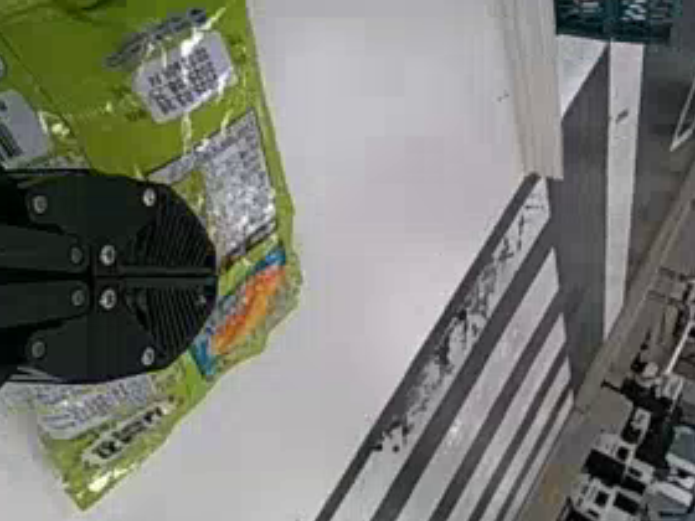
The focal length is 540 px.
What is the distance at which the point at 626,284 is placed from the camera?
590.7 cm

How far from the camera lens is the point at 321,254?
1.323 feet

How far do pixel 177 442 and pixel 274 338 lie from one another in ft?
0.31

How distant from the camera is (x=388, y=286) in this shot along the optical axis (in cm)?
48.8

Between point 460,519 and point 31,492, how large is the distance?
4073 millimetres

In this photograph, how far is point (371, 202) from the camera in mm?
429

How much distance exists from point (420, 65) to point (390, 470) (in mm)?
2410

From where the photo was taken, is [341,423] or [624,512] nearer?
[341,423]

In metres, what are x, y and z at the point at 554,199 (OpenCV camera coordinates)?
(1.189, -0.349, 3.026)

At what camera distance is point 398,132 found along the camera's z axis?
1.394ft

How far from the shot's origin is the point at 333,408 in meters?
0.48

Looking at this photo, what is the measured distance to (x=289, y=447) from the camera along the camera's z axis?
45.1cm

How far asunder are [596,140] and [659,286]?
4.15m

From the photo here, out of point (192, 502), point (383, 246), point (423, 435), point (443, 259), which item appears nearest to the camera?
point (192, 502)

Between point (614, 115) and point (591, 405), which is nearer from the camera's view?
point (614, 115)

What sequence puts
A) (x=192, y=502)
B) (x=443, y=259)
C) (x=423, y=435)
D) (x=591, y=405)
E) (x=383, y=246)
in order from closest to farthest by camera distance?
(x=192, y=502) < (x=383, y=246) < (x=443, y=259) < (x=423, y=435) < (x=591, y=405)

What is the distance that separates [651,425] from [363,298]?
362.09 inches

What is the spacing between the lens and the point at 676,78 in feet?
14.15

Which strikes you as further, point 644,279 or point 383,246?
point 644,279

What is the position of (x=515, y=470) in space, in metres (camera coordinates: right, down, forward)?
(1.483, 1.860, 4.633)

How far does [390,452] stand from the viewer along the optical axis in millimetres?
2465

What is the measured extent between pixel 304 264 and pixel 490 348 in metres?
2.82

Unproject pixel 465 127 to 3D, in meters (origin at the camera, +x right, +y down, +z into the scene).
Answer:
(0.110, -0.124, 0.500)
